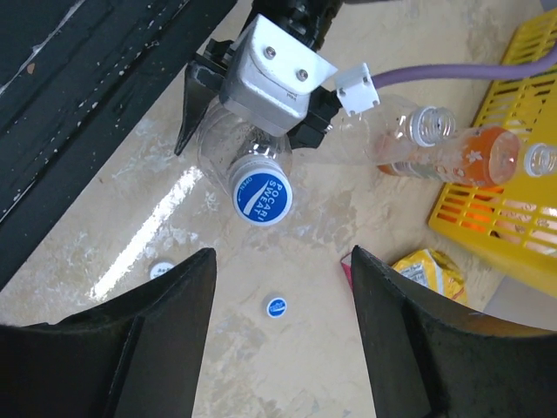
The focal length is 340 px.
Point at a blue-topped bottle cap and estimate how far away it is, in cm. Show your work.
Position in the image: (259, 186)
Edges: (261, 157), (261, 225)
Apparent size = 225 - 157 = 68 px
Real size ≈ 3.6 cm
Distance from the camera = focal length × real size / apparent size = 340 × 3.6 / 68 = 18.0 cm
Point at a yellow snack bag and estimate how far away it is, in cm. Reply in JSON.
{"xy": [428, 267], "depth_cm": 53.1}
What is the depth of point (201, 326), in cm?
12.4
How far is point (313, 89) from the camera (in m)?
0.178
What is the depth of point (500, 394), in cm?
5.1
